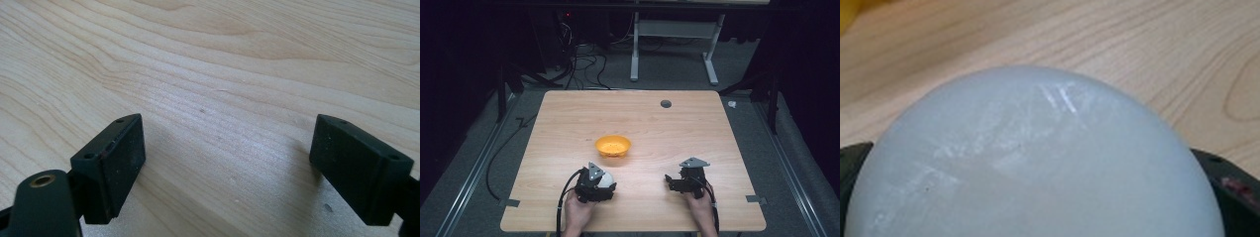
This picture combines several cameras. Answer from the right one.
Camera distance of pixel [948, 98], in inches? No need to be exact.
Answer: About 3 inches.
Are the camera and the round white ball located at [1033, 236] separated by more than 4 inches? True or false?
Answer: False.
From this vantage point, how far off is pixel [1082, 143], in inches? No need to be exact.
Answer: Close to 3 inches.
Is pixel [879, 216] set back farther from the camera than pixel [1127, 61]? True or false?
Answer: False.
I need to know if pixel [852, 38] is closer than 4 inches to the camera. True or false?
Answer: False.
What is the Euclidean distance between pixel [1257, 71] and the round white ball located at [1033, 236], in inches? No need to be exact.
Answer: Somewhere around 5 inches.
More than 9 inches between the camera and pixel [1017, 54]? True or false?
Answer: False.
